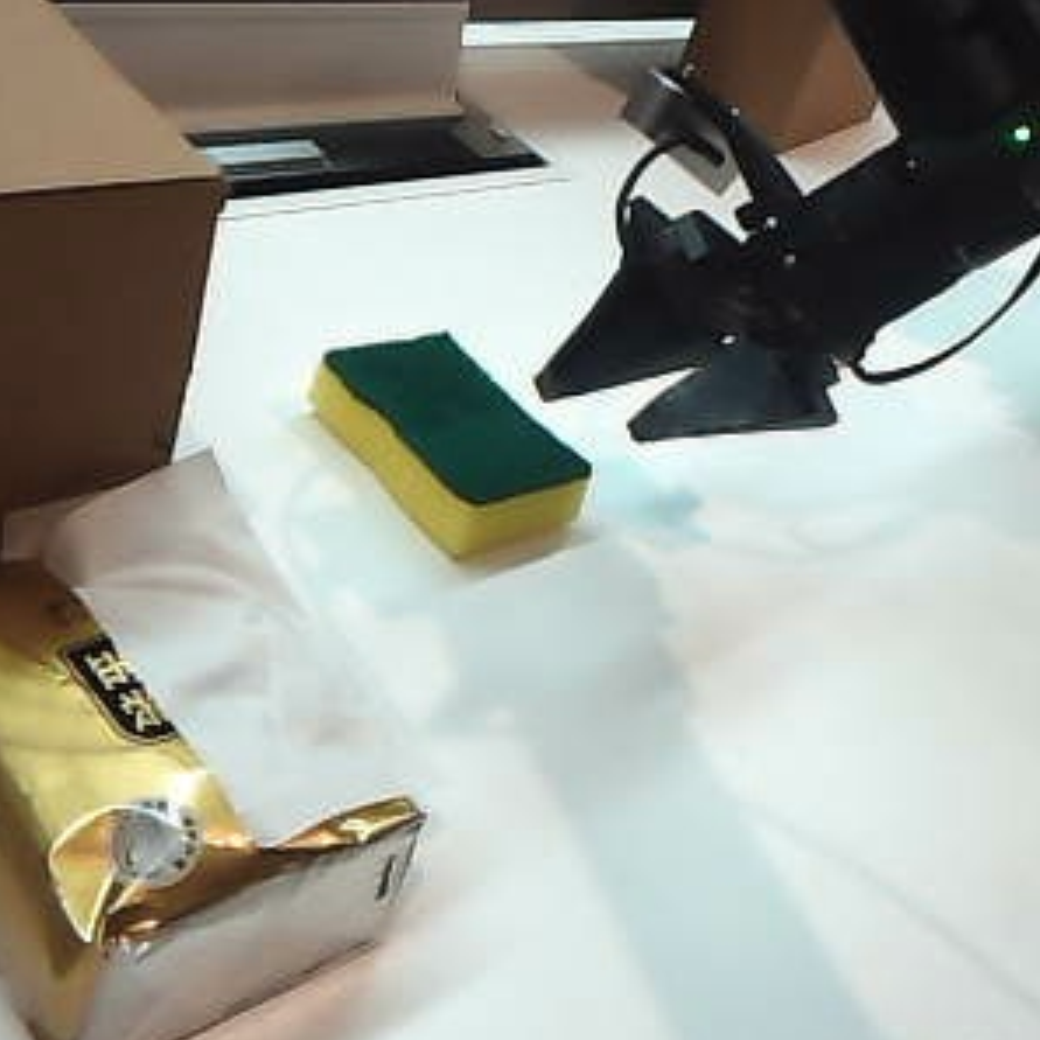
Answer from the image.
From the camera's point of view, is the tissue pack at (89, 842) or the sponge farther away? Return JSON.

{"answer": "sponge"}

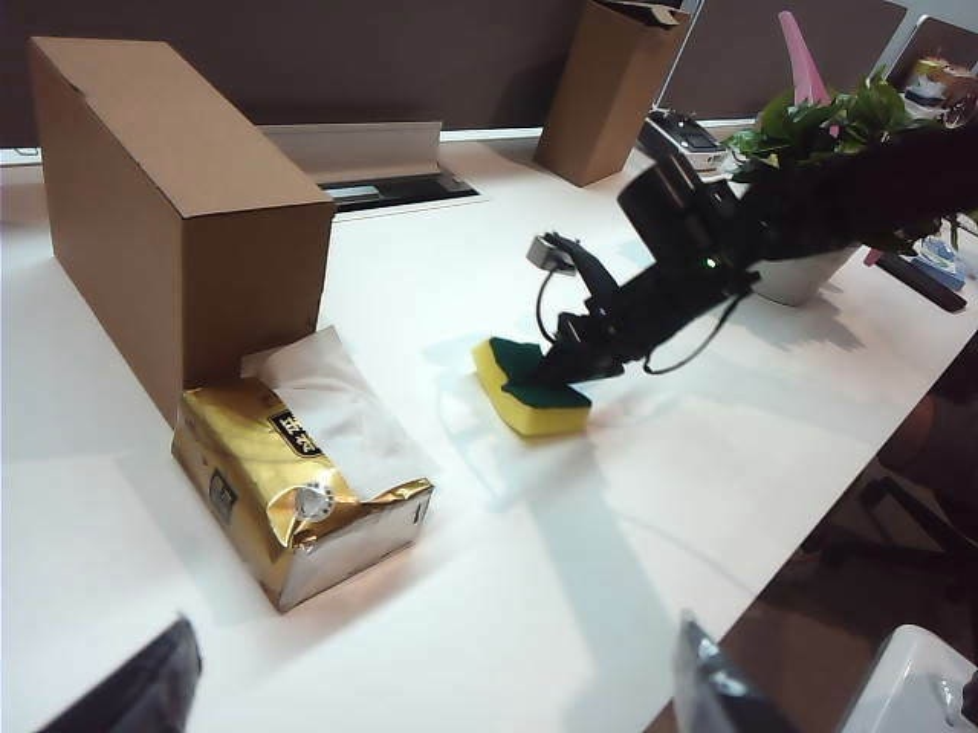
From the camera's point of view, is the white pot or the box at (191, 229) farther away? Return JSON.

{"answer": "white pot"}

